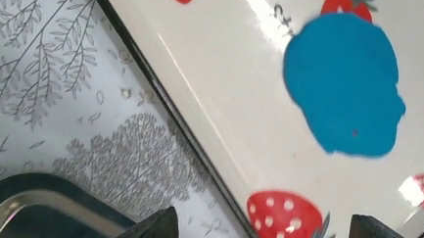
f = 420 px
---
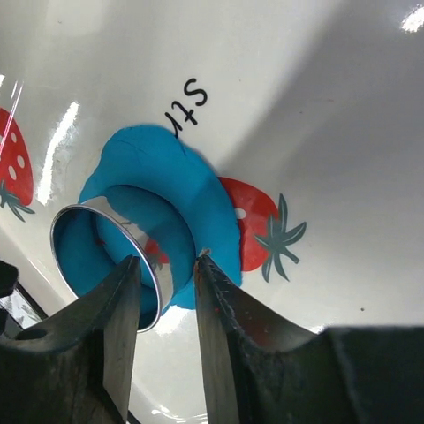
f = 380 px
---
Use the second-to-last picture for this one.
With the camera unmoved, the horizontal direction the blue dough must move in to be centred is left.
